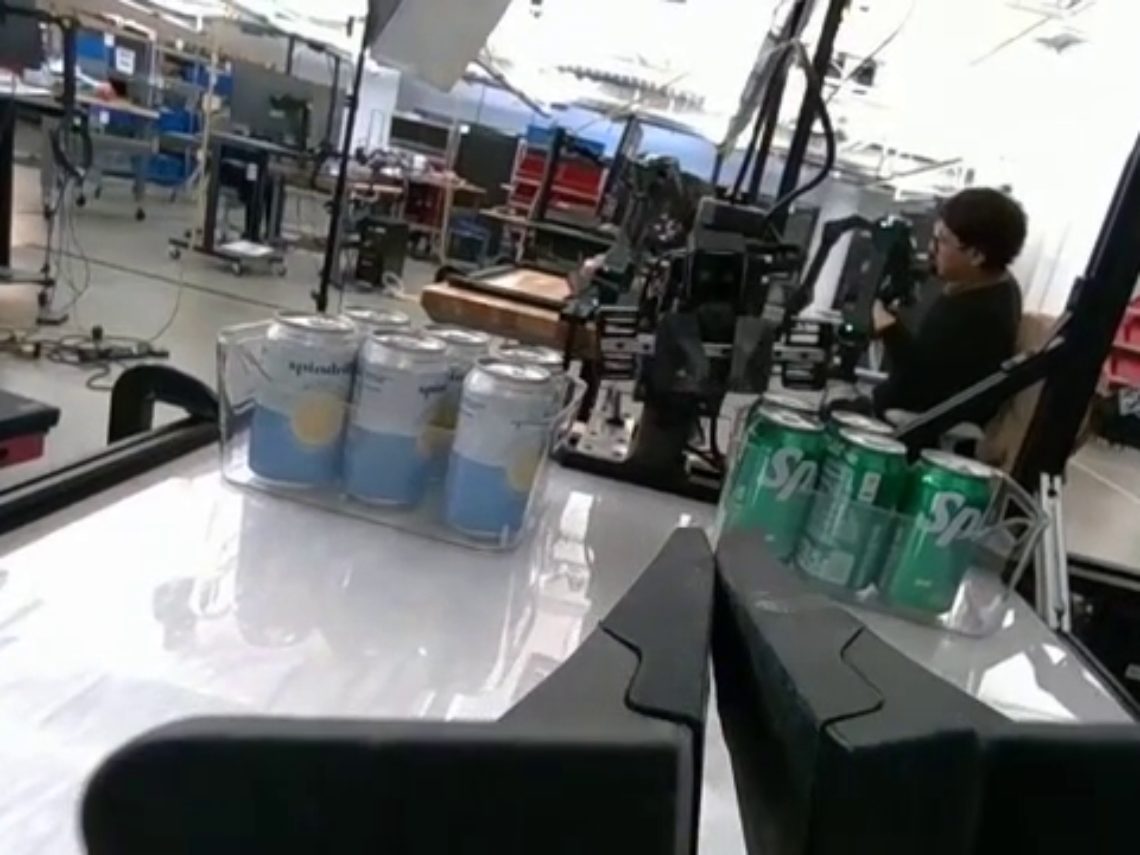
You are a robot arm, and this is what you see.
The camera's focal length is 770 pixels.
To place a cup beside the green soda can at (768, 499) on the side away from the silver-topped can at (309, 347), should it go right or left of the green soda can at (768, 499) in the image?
right
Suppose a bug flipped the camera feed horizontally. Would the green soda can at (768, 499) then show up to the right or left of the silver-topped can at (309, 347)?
left
